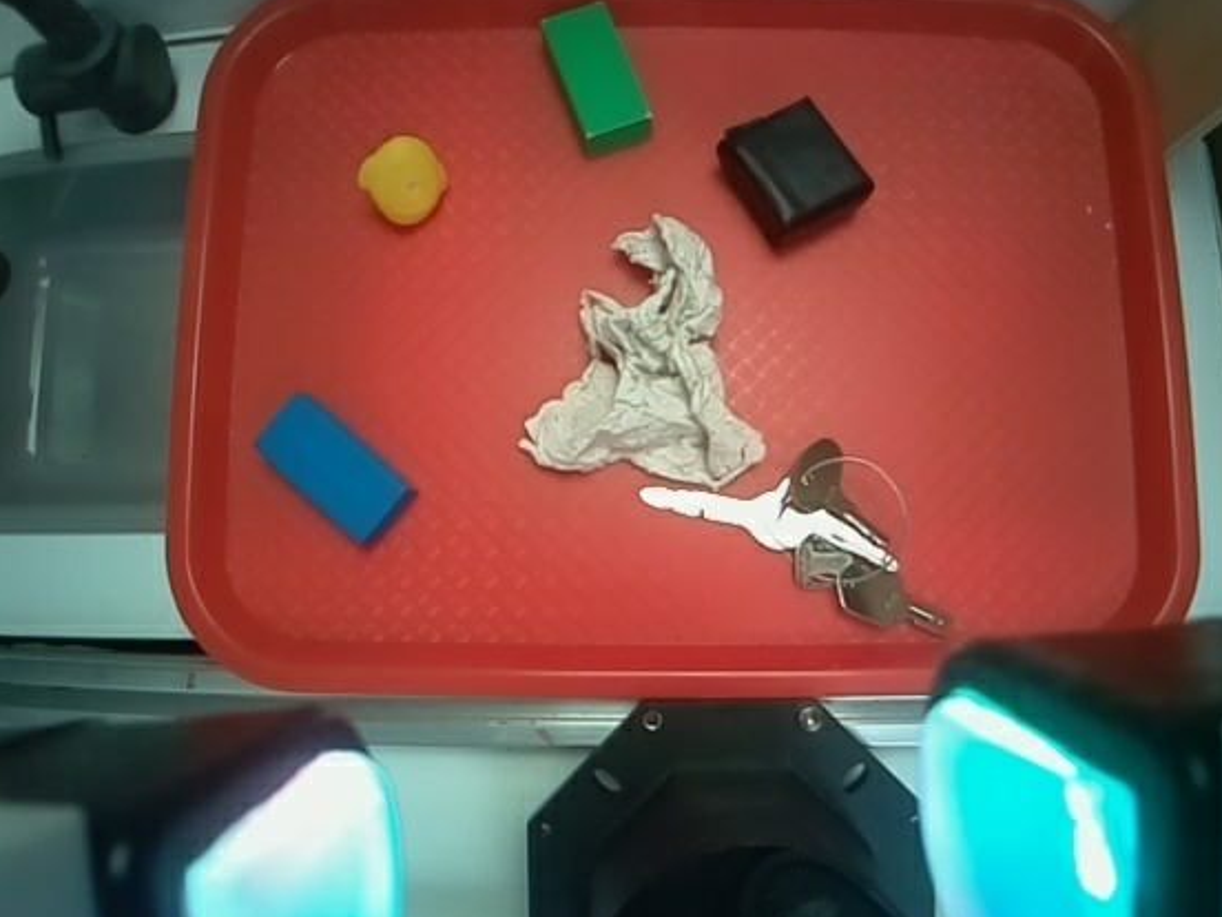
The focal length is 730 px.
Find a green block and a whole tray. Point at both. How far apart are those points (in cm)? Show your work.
Green block: at (596, 74), depth ≈ 29.1 cm
Whole tray: at (1143, 284), depth ≈ 29.2 cm
Difference in the image plane ≈ 24.2 cm
Depth difference = 29.2 - 29.1 = 0.1 cm
Total distance = √(difference in the image plane² + depth difference²) = √(24.2² + 0.1²) = 24.2 cm
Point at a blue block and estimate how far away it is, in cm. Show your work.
Pixel: (330, 468)
Edge pixels: (275, 415), (391, 521)
Span in the image = √((391 - 275)² + (521 - 415)²) = 157 px
Real span ≈ 6.1 cm
Depth = focal length × real span / span in the image = 730 × 6.1 / 157 = 28.4 cm
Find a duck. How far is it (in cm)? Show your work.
Pixel: (404, 178)
Edge pixels: (378, 150), (432, 211)
Span in the image = √((432 - 378)² + (211 - 150)²) = 81 px
Real span ≈ 2.9 cm
Depth = focal length × real span / span in the image = 730 × 2.9 / 81 = 26.1 cm
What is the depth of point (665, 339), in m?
0.265
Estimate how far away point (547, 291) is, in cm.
29.6
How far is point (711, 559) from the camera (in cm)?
28.9
